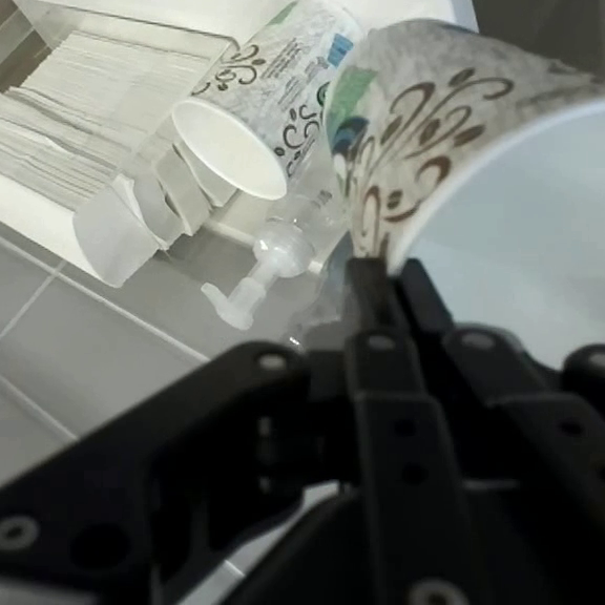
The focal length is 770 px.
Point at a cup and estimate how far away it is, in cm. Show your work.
Pixel: (247, 118)
Edges: (217, 173), (313, 0)
Apparent size = sqrt((313 - 217)^2 + (173 - 0)^2) = 198 px
True size ≈ 12.4 cm
Depth = focal length * true size / apparent size = 770 * 12.4 / 198 = 48.2 cm
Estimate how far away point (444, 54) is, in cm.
19.0
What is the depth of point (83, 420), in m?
0.59
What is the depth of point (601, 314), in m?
0.20
